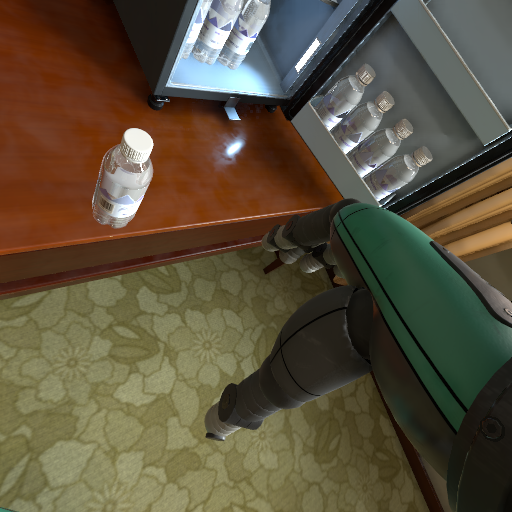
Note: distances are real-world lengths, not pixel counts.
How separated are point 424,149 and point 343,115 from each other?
17.0cm

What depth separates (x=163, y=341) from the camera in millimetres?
1185

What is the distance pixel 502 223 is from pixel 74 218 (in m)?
1.302

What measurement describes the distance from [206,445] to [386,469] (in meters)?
0.965

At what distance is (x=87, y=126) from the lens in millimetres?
501

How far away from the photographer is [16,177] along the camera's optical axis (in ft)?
1.377

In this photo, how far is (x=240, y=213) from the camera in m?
0.606

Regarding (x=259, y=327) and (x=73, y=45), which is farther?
(x=259, y=327)

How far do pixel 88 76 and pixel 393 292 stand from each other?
25.15 inches

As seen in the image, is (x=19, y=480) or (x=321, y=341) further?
(x=19, y=480)

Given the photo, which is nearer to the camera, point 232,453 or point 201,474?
point 201,474

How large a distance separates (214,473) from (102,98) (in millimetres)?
1197

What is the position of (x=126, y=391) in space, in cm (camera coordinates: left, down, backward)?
(43.9, 45.9, -106.1)

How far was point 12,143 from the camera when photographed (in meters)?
0.432

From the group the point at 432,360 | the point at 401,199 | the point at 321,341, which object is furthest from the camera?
the point at 401,199

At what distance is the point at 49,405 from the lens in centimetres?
94.2

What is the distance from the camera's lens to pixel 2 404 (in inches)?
35.00

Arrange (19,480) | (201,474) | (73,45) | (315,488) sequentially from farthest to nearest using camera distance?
(315,488)
(201,474)
(19,480)
(73,45)

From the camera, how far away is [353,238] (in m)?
0.113

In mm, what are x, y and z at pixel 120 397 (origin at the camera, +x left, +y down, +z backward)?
(452, 472, -1046)

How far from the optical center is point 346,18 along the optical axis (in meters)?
0.589

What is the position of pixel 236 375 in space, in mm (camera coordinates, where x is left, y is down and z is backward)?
(80, 492, -1289)
